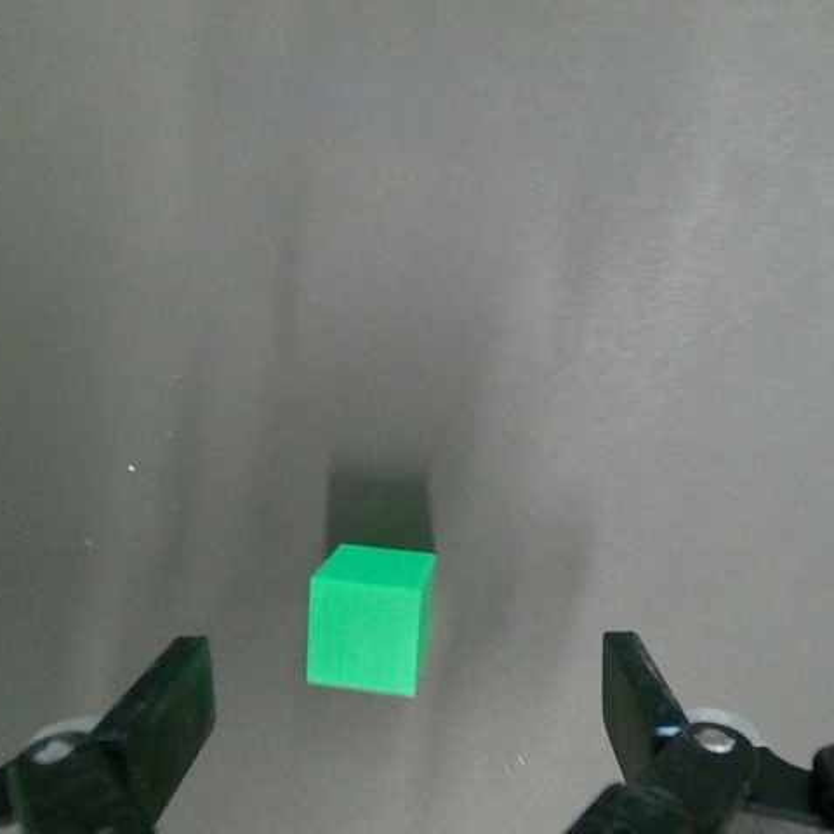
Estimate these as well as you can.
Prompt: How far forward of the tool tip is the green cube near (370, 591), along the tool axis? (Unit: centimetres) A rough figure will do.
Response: The green cube near (370, 591) is 3 centimetres ahead.

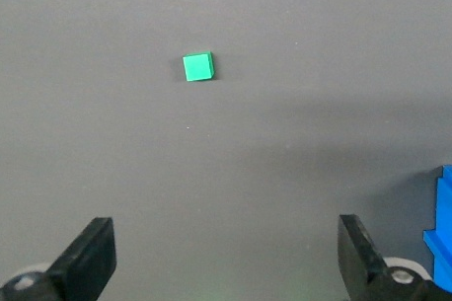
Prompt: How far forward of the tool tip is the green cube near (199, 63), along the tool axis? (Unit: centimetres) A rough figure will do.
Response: The green cube near (199, 63) is 40 centimetres ahead.

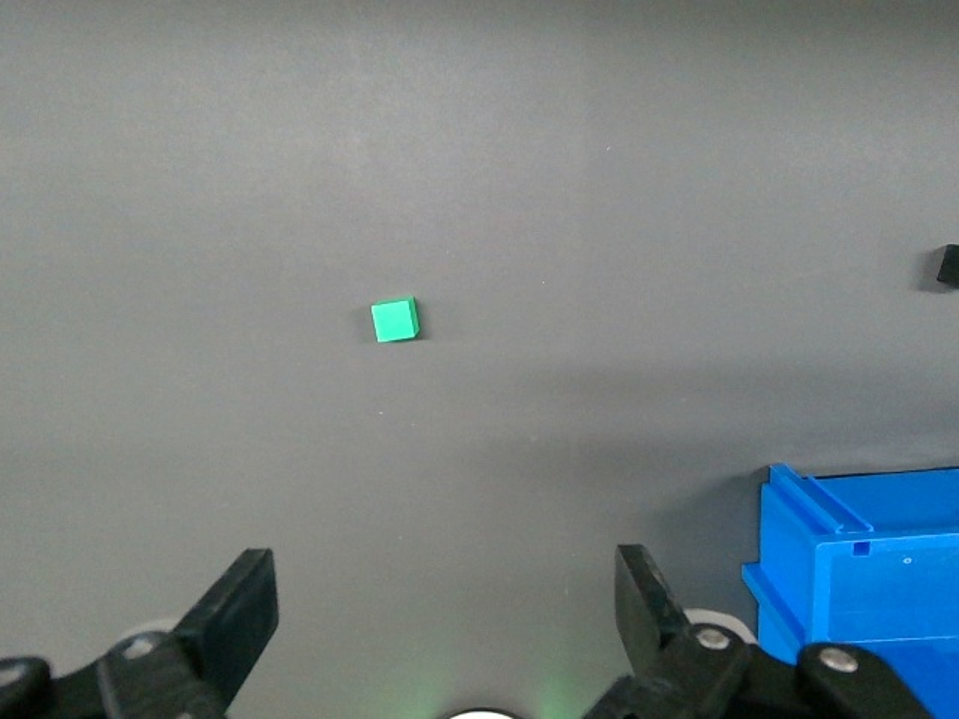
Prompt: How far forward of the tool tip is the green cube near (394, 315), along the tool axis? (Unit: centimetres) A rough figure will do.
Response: The green cube near (394, 315) is 40 centimetres ahead.

